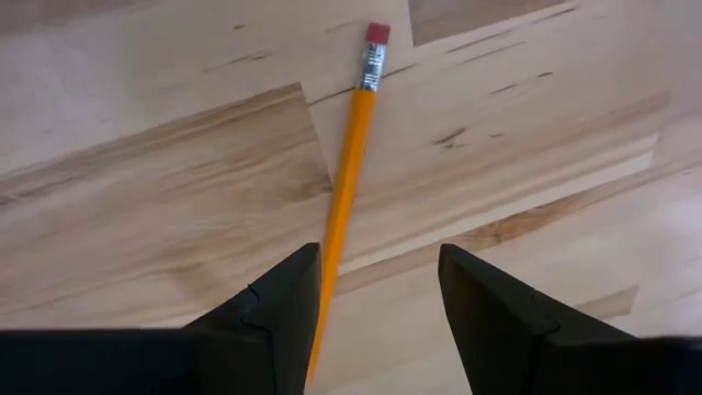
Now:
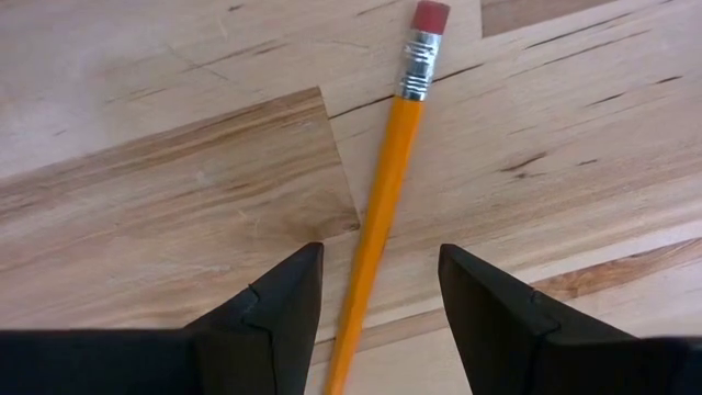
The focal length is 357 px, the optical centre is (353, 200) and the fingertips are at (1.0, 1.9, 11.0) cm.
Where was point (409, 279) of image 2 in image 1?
[373, 231]
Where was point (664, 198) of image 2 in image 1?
[554, 161]
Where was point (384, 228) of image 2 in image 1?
[351, 192]
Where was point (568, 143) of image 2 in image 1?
[481, 120]
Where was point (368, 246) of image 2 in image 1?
[340, 207]
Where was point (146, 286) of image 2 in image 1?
[162, 246]
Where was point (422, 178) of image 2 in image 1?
[377, 149]
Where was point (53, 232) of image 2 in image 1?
[90, 200]
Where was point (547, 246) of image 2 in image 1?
[474, 201]
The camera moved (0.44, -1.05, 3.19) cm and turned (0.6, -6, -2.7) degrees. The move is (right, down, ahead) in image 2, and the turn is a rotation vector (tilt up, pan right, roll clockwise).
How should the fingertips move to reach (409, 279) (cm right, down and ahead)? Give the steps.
Same point in image 1: (373, 231)
Lens distortion: small
With the camera's turn undone = (373, 231) rotated by (-0.6, 6, 2.7) degrees = (409, 237)
Disparity in y = 237 - 279 = -42 px
Pixels from centre = 237 - 200 = 37 px
Depth = (focal length × move down - pixels from centre × move ahead) / disparity = (357 × (-1.05) - 37 × 3.19) / (-42) = (-374.85 - 118.03) / (-42) = -492.88 / (-42) = 11.7 cm
Right of the camera = (x - centre x) × depth / focal length = (409 - 353) × 11.7 / 357 = 1.8 cm
Down from the camera = (y - centre y) × depth / focal length = (279 - 200) × 11.7 / 357 = 2.6 cm
Offset = (right, down, depth) - fingertips = (1.8, 2.6, 11.7) - (1.0, 1.9, 11.0) = (0.8, 0.7, 0.7) cm
Is that point where the fingertips would close? yes
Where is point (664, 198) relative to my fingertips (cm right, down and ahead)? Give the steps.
Same point in image 1: (554, 161)
Lens distortion: small
With the camera's turn undone = (554, 161) rotated by (-0.6, 6, 2.7) degrees = (608, 173)
Disparity in x = 608 - 664 = -56 px
Pixels from centre = 608 - 353 = 255 px
Depth = (focal length × move right - pixels from centre × move ahead) / disparity = (357 × 0.44 - 255 × 3.19) / (-56) = (157.08 - 813.45) / (-56) = -656.37 / (-56) = 11.7 cm
Right of the camera = (x - centre x) × depth / focal length = (664 - 353) × 11.7 / 357 = 10.2 cm
Down from the camera = (y - centre y) × depth / focal length = (198 - 200) × 11.7 / 357 = -0.1 cm
Offset = (right, down, depth) - fingertips = (10.2, -0.1, 11.7) - (1.0, 1.9, 11.0) = (9.2, -2.0, 0.7) cm
Is that point where the fingertips would close? no
